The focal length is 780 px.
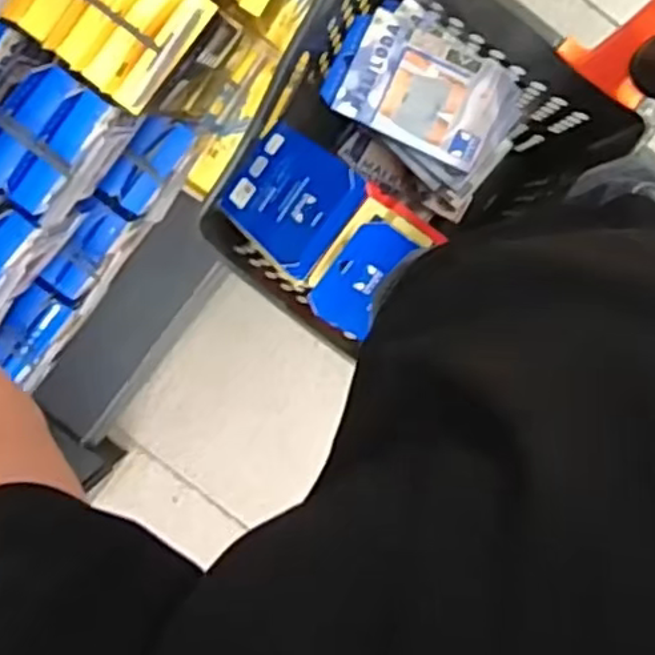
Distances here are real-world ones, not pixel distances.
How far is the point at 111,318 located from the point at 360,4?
67.6 cm

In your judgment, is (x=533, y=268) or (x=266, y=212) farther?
(x=266, y=212)

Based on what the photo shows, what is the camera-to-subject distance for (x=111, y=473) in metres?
1.584

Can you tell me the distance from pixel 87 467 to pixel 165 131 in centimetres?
69.1

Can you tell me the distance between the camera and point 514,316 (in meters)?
0.379

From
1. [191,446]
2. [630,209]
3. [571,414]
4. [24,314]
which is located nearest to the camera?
[571,414]

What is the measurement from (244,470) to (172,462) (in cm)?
14.3

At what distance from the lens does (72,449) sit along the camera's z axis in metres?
1.424

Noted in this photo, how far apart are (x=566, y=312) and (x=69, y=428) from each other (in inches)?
45.92

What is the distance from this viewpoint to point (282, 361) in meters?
1.521

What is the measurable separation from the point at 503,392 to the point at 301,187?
605 millimetres

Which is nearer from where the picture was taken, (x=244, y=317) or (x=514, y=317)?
(x=514, y=317)

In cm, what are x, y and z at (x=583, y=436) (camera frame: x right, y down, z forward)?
(9.8, 4.1, 29.4)

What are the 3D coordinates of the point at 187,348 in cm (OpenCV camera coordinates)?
(-26.9, 3.8, 152.6)

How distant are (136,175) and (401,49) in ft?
1.247

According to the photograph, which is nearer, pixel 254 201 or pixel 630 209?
pixel 630 209

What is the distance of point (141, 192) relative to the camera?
1.053 metres

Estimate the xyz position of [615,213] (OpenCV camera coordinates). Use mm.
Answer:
(224, -88, 585)

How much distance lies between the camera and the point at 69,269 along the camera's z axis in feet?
3.489

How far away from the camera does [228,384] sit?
154.5cm

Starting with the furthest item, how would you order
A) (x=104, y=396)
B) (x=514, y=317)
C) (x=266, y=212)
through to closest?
(x=104, y=396)
(x=266, y=212)
(x=514, y=317)

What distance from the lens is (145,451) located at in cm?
157.2

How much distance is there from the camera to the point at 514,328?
371 millimetres
